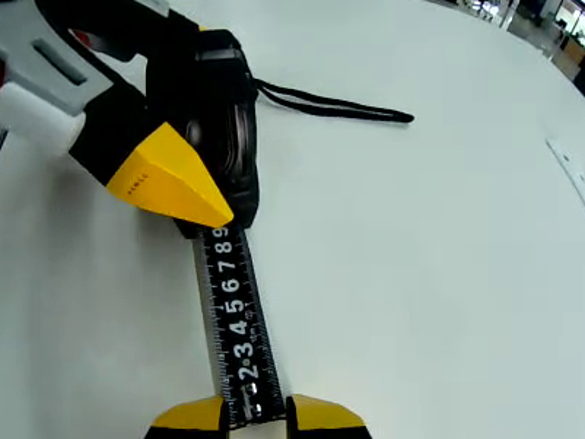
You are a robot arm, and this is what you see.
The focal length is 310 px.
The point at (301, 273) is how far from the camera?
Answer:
Roughly 0.151 metres.
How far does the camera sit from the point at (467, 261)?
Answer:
Roughly 0.168 metres.
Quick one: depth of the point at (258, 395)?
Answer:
Roughly 0.106 metres.
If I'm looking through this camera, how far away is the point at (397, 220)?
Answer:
Roughly 0.176 metres.
